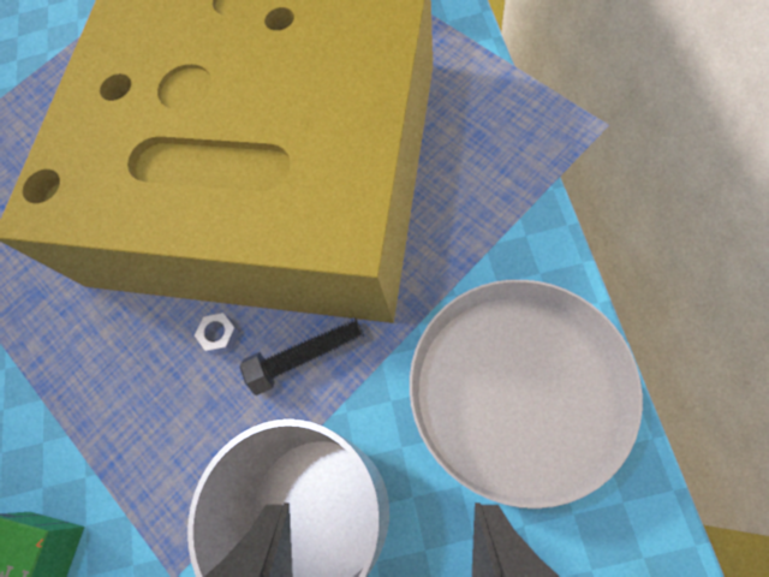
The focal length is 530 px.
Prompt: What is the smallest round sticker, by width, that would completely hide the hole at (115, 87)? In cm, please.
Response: 2 cm

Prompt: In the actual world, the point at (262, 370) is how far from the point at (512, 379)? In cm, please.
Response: 13 cm

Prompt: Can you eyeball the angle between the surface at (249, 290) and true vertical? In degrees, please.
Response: 0°

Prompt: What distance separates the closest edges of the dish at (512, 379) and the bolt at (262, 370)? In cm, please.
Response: 3 cm

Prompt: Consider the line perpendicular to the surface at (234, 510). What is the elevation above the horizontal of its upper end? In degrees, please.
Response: 3°

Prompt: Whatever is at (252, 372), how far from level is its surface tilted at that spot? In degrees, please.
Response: 1°

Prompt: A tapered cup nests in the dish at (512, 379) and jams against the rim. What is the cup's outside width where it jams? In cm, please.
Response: 10 cm

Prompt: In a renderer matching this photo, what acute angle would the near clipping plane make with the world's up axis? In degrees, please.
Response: 69°

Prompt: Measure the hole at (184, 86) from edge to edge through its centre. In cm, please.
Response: 3 cm

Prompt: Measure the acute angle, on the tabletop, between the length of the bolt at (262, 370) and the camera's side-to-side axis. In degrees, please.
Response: 24°

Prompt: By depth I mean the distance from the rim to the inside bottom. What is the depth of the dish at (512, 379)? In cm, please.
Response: 2 cm

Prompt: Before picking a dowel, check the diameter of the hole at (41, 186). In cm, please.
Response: 2 cm

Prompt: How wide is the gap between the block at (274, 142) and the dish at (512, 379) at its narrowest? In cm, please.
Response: 2 cm

